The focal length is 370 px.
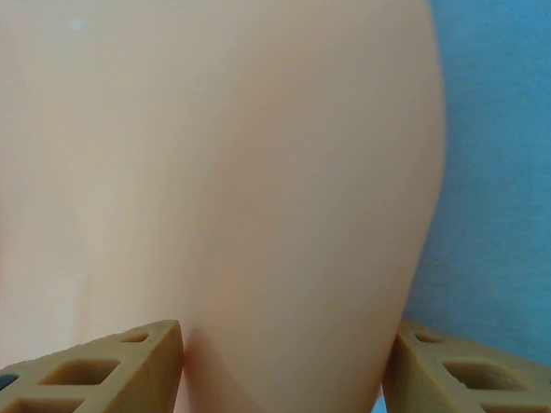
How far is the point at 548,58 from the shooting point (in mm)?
75

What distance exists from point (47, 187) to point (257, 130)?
0.277ft

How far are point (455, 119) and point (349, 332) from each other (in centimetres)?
5.4

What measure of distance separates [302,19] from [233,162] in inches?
1.55

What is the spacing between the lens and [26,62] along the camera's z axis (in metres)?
0.124

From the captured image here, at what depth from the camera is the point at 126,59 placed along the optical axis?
4.29 inches

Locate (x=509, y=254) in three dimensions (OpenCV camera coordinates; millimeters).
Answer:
(54, 11, 83)

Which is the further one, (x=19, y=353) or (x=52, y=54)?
(x=19, y=353)

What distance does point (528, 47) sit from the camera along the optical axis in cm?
7.6

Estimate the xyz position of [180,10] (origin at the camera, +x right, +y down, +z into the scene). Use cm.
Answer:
(-2.6, -5.4, 10.0)

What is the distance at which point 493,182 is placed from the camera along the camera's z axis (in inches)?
3.22

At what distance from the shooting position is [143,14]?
105 mm

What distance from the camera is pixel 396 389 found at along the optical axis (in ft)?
0.269

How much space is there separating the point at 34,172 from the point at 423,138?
0.422 ft

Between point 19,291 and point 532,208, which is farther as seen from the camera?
point 19,291

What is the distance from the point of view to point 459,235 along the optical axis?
0.282 ft

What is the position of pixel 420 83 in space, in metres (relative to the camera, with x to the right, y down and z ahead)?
(0.033, -0.028, 0.081)

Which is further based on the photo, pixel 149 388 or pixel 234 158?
pixel 234 158

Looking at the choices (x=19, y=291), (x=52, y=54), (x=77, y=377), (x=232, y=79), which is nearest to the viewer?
(x=77, y=377)

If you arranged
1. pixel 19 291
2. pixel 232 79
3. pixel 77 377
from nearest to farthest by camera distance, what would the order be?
pixel 77 377 → pixel 232 79 → pixel 19 291

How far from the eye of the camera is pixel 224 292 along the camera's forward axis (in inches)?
3.67

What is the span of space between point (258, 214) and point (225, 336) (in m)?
0.030

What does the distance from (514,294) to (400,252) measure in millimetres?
28
